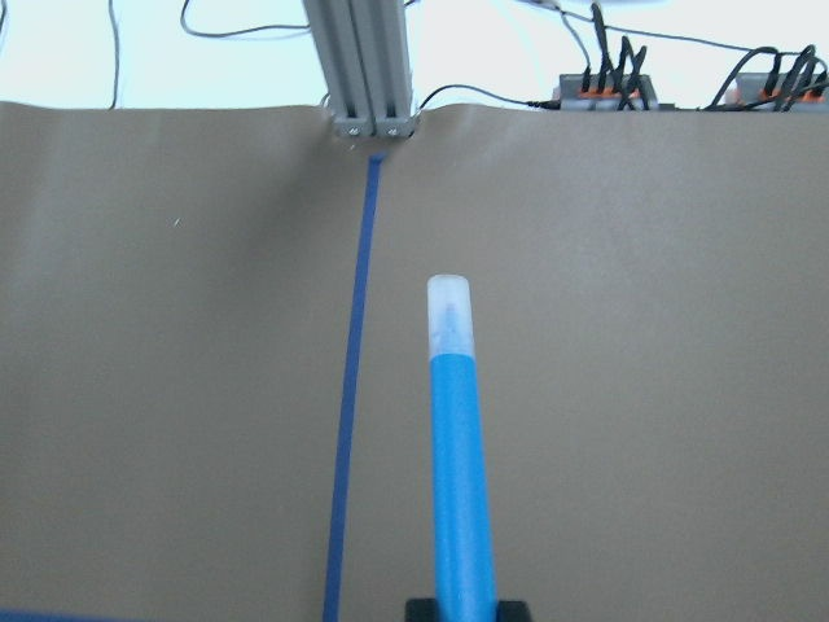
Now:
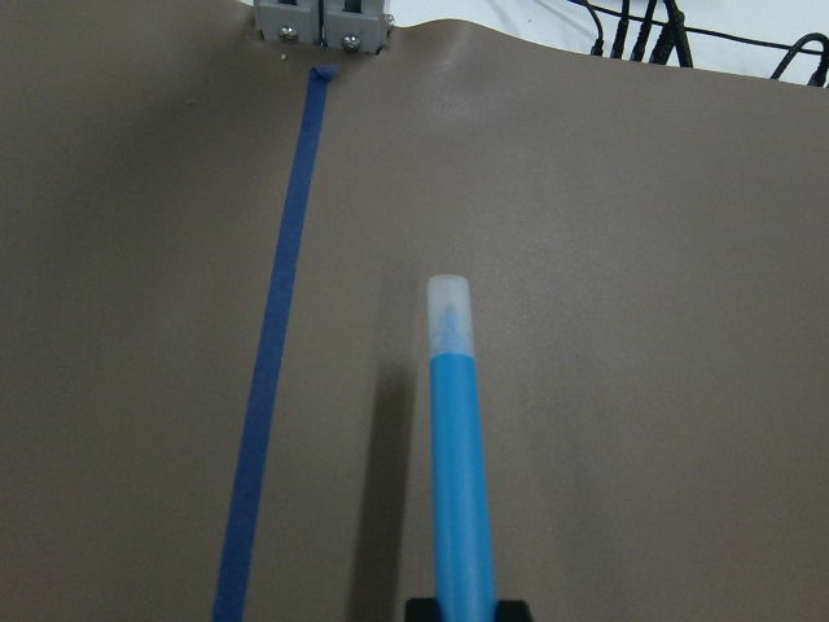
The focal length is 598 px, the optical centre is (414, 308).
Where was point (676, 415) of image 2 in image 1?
[515, 538]
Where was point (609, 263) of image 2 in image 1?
hidden
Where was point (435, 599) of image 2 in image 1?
on the gripper
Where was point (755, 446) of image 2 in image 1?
[576, 556]
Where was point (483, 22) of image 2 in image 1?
hidden
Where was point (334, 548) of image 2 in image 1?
out of view
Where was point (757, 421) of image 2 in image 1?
[578, 535]
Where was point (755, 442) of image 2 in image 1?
[576, 553]
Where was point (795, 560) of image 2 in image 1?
out of view
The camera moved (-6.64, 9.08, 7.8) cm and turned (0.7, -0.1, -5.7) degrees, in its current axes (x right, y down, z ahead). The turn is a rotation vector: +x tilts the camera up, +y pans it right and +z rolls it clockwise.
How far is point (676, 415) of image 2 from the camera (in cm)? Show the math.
In image 1: (515, 538)
Lens distortion: small
With the camera's turn undone = (515, 538) rotated by (-0.7, 0.1, 5.7) degrees = (493, 555)
Disparity in x = 493 - 676 = -183 px
Pixels from centre = 493 - 414 = 79 px
Depth = (focal length × move right - pixels from centre × move ahead) / disparity = (598 × (-6.64) - 79 × 7.8) / (-183) = (-3970.72 - 616.2) / (-183) = -4586.92 / (-183) = 25.1 cm
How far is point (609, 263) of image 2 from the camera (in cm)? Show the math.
In image 1: hidden, so can't triangulate
Depth ≈ 28.2 cm
